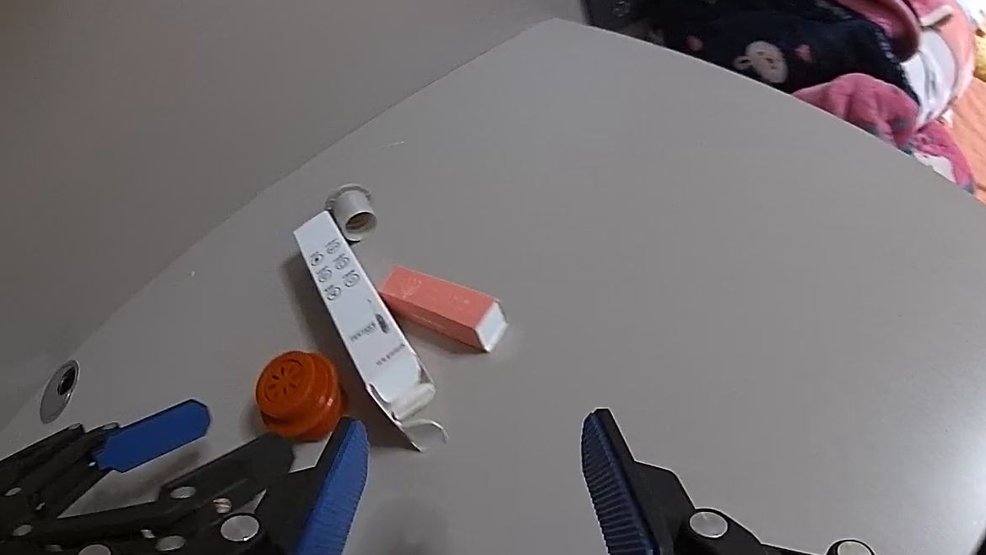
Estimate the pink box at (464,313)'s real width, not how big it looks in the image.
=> 24mm.
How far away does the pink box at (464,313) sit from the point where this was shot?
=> 236mm.
